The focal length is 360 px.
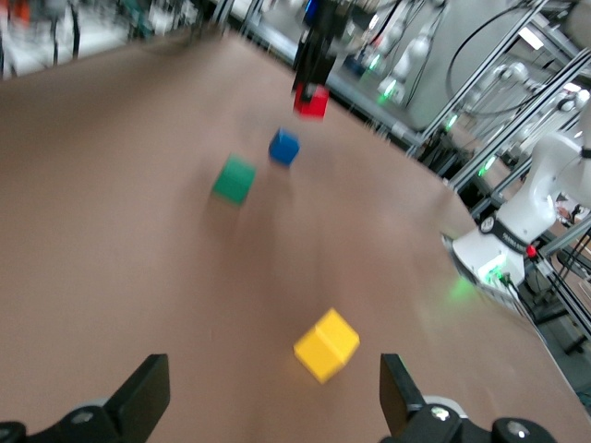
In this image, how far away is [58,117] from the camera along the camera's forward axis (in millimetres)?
490

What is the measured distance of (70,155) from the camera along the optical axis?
17.78 inches

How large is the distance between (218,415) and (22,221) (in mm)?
270

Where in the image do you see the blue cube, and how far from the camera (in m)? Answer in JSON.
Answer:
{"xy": [283, 148], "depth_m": 0.749}

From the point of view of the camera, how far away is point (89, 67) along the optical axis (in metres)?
0.626

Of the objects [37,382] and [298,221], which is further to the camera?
[298,221]

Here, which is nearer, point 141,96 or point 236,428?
point 236,428

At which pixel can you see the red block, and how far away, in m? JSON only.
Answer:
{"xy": [314, 102], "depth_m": 0.631}

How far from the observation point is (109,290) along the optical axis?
0.353m

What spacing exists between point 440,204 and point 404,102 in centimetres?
153.9

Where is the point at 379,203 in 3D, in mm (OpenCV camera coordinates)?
(217, -59, 955)

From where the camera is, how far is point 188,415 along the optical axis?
31.2 cm

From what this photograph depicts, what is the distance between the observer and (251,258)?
50.7cm

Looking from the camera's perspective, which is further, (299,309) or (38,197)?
(299,309)

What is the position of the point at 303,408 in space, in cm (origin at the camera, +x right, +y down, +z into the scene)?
(0.5, 19.5, 38.0)

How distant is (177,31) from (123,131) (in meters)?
0.661

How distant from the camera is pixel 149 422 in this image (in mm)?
130

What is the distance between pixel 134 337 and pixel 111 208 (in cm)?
17.3

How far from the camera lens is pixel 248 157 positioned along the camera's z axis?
2.368 feet
